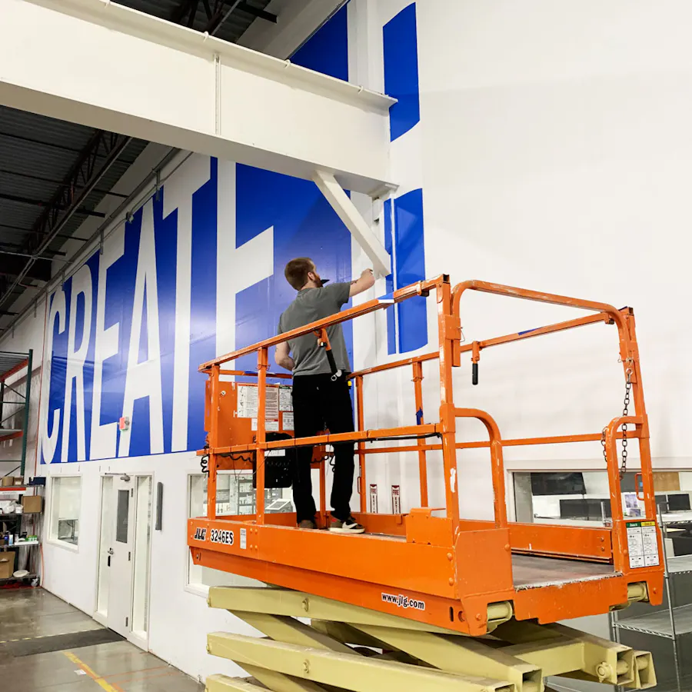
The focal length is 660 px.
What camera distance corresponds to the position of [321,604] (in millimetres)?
3299

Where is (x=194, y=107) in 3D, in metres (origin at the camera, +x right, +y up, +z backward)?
(-1.10, 1.73, -4.79)

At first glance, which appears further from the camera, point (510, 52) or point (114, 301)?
point (114, 301)

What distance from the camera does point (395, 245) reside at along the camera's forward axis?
5410mm

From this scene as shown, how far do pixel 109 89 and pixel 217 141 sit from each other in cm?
80

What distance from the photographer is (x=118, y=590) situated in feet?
33.0

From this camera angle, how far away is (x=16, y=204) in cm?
1220

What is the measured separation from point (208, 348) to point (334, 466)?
4.64 metres

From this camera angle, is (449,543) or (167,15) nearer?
(449,543)

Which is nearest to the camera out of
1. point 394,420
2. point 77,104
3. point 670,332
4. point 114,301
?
point 670,332

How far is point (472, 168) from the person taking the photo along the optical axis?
4.73 metres

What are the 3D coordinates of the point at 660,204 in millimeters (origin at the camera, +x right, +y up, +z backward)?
(1702, 769, -3574)

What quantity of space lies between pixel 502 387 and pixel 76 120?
3.44 m

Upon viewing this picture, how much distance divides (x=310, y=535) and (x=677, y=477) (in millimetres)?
2005

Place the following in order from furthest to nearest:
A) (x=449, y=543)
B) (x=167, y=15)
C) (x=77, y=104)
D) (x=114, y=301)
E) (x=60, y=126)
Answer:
(x=114, y=301)
(x=60, y=126)
(x=167, y=15)
(x=77, y=104)
(x=449, y=543)

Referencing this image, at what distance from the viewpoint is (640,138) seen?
3.70 meters

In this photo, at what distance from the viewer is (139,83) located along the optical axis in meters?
4.62

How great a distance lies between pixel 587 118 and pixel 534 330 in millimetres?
1498

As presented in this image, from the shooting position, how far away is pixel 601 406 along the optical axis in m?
3.74

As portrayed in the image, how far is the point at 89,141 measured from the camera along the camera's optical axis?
397 inches

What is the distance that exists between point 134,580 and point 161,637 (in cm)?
145

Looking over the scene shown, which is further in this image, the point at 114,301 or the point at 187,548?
the point at 114,301

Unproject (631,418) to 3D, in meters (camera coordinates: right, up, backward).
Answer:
(1.29, -0.33, -2.98)
